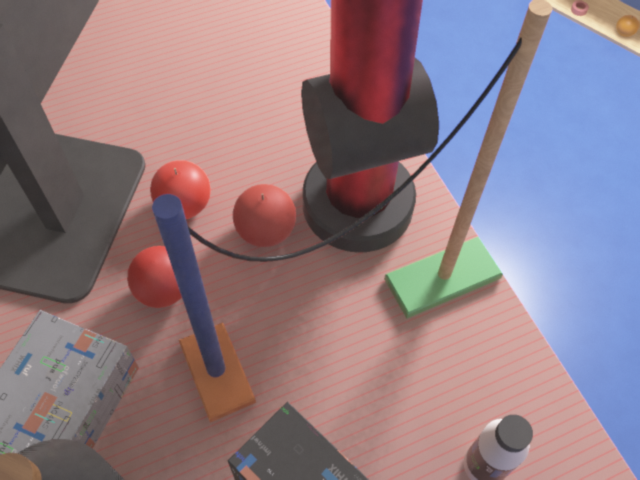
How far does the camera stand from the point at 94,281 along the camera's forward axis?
2.656ft

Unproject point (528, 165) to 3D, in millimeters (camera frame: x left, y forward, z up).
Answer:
(-571, 1948, 204)

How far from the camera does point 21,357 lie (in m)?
0.70

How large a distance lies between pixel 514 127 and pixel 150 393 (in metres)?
1.54

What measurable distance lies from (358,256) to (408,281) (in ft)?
0.23

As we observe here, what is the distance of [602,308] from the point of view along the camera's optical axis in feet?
5.68

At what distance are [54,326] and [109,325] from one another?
7.8 cm

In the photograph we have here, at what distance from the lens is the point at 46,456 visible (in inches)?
17.69

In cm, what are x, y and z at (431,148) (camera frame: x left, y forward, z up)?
(-11.4, 72.7, 9.4)

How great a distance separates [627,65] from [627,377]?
1.01 metres

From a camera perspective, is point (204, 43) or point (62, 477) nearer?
point (62, 477)

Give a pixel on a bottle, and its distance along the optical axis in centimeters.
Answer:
(499,448), 62.5 centimeters

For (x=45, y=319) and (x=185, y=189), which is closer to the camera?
(x=45, y=319)

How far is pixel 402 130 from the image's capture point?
69.2cm

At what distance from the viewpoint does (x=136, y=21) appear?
1031mm

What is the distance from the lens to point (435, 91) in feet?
6.82

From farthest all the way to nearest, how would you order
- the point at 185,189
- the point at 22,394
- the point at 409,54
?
the point at 185,189 > the point at 22,394 > the point at 409,54

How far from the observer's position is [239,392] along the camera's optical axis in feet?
2.42
